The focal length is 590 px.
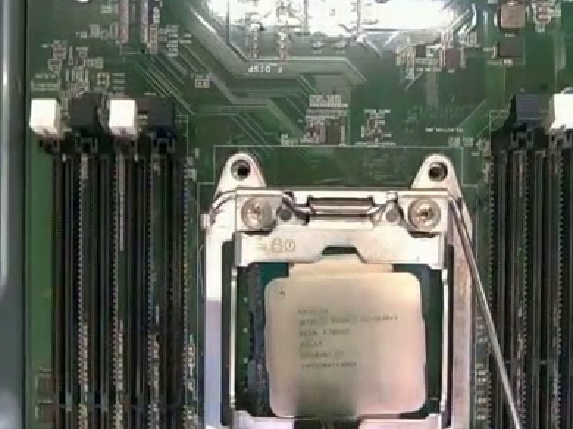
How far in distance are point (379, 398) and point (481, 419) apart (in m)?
0.031

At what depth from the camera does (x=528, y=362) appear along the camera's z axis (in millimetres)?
163

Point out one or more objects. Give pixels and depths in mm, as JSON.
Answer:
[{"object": "cpu", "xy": [344, 338], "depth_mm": 158}]

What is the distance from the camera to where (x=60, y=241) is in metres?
0.166

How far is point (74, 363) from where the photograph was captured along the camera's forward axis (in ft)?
0.544

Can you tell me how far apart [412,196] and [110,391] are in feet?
0.332

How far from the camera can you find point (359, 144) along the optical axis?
0.166m

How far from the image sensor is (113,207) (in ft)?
0.544

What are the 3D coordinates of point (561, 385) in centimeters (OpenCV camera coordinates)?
(7.8, 4.8, 16.2)

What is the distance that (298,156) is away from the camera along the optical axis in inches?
6.56

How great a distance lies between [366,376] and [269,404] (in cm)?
2.8

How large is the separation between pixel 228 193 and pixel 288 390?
57 mm

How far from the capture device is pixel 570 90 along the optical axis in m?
0.165

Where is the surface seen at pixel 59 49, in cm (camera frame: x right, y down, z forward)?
(-6.5, -4.8, 16.8)

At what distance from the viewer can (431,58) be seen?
16.7 centimetres
